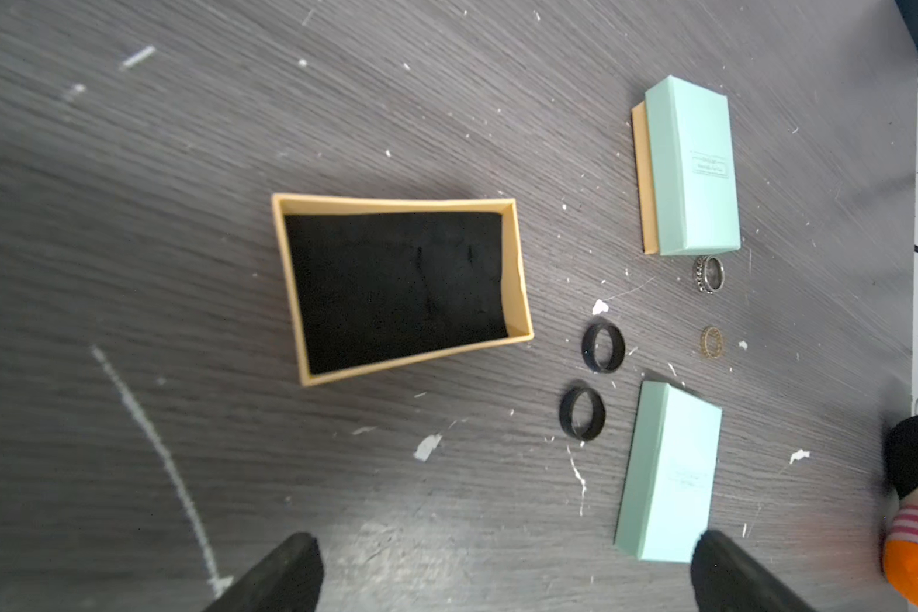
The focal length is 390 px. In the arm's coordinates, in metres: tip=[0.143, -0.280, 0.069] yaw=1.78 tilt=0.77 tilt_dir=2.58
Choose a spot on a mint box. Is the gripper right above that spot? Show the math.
Mint box: at (669, 481)
Spot straight below the gripper: (412, 490)
Gap right in the image ≈ 0.125 m
Gap up in the image ≈ -0.014 m (as if seen from straight overhead; perspective puts the point's pixel above the landing spot)
Image right, in the arm's axes = (cos(yaw), sin(yaw)) = (cos(1.78), sin(1.78)) = (-0.208, 0.978)
Image up, in the arm's axes = (-sin(yaw), cos(yaw)) = (-0.978, -0.208)
Move = gap right · image right + gap up · image up = 0.125 · (-0.208, 0.978) + (-0.014) · (-0.978, -0.208) = (-0.012, 0.125) m
New position = tip + move = (0.143, -0.280) + (-0.012, 0.125) = (0.131, -0.155) m
Distance to move = √((-0.012)² + 0.125²) = 0.126 m
Lined up (within 0.02 m)? 0.126 ≥ 0.02, so no
